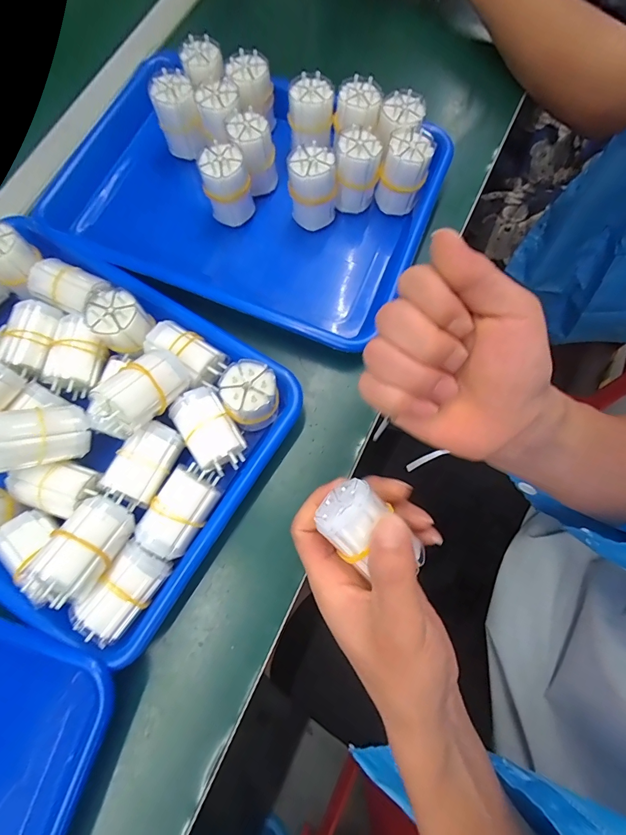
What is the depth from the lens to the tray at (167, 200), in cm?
37.6
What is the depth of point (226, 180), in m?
0.33
